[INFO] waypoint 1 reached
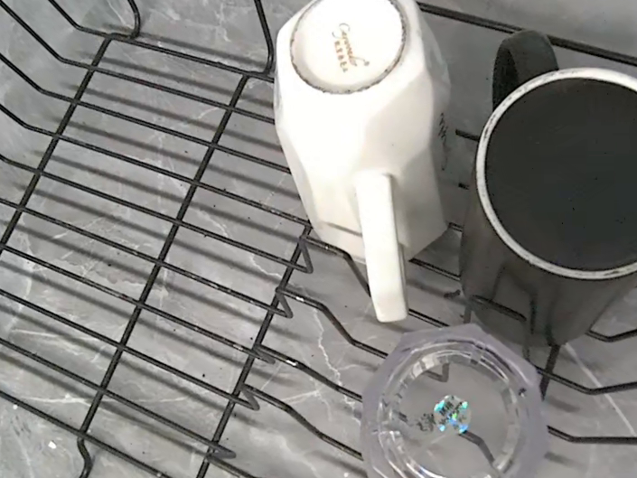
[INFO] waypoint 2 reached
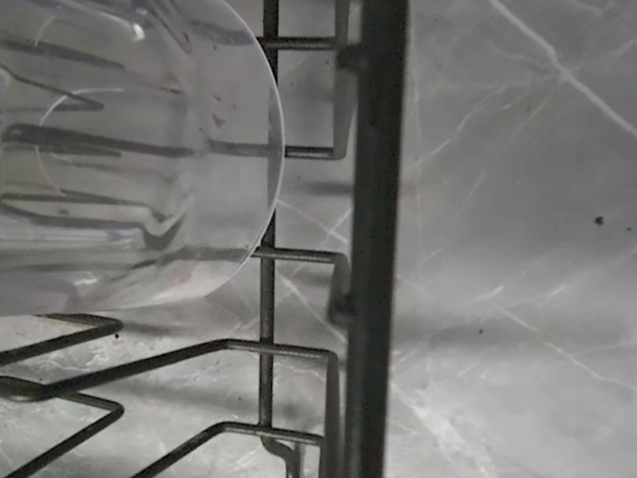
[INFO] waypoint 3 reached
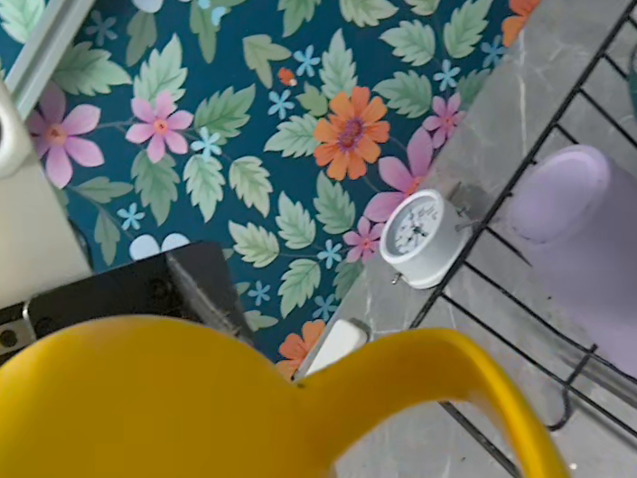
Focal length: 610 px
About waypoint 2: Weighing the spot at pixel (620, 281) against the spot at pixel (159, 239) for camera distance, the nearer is the spot at pixel (159, 239).
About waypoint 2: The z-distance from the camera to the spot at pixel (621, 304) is six inches.
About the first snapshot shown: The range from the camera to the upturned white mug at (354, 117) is nine inches.
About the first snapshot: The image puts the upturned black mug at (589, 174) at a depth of nine inches.
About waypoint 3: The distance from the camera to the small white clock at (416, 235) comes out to twenty-four inches.
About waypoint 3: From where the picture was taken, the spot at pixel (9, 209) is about eight inches away.
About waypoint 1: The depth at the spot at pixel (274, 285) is fourteen inches.
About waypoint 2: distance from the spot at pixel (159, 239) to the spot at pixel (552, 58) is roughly four inches
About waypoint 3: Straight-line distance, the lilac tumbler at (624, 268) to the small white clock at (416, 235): twelve inches.
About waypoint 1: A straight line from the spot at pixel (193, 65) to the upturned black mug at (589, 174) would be twelve inches long.
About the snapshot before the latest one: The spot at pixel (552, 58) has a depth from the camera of six inches.
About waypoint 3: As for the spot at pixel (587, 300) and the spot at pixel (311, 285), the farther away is the spot at pixel (311, 285).
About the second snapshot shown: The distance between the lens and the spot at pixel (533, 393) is seven inches.
